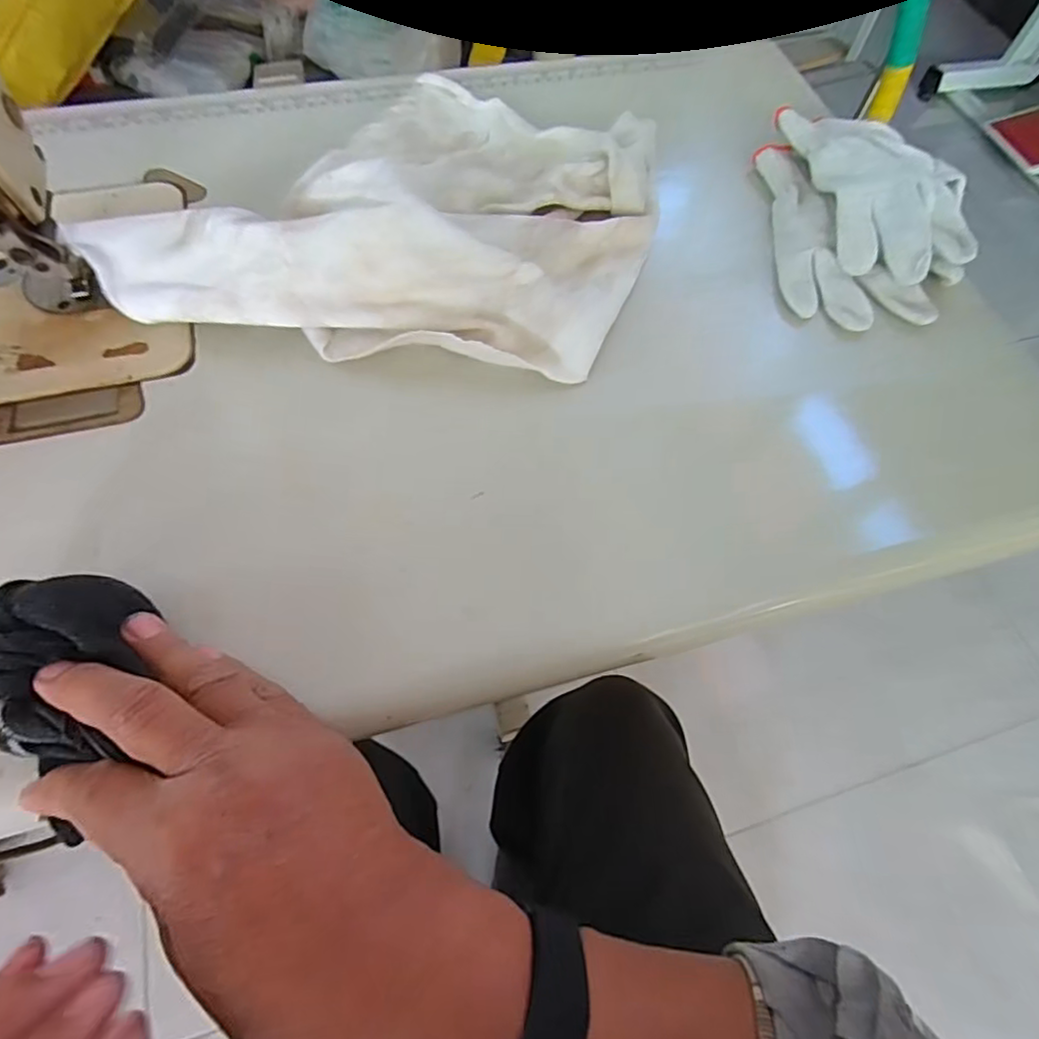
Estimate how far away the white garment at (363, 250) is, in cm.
39.5
